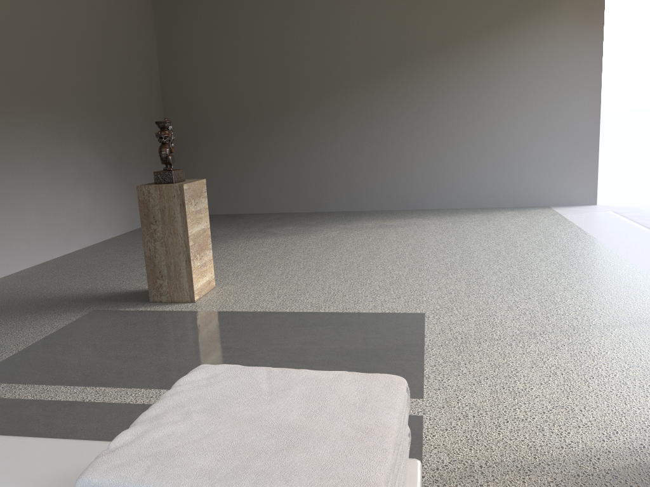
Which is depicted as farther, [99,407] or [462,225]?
[462,225]

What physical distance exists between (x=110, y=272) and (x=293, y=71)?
336 cm

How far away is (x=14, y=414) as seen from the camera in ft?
6.72

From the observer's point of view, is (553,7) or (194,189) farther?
(553,7)

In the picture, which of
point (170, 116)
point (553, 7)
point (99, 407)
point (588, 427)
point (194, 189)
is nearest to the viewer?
point (588, 427)

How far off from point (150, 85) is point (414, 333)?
16.5ft

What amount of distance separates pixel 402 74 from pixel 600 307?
4.02 meters

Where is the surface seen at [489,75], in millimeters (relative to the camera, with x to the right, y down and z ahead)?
(1770, -1750, 6047)

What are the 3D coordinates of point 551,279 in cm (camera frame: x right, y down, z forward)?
(137, 25, 339)

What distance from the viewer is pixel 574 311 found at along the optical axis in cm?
283

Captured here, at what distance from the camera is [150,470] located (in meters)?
0.56

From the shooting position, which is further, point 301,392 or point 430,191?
point 430,191

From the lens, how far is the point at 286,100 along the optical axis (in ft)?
21.3

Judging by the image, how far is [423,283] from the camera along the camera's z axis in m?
3.45

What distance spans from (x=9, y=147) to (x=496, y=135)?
4682 mm

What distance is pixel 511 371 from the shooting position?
7.16ft

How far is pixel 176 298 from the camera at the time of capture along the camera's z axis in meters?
3.32

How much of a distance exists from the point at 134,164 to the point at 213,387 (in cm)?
576

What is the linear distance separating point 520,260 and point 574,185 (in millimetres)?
2712

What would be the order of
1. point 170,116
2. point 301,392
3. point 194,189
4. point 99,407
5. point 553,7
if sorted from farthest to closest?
point 170,116 > point 553,7 > point 194,189 > point 99,407 > point 301,392

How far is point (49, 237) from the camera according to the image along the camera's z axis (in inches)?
186

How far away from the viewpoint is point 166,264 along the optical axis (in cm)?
329

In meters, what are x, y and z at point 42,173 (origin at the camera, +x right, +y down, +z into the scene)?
(-2.33, -0.53, 4.65)
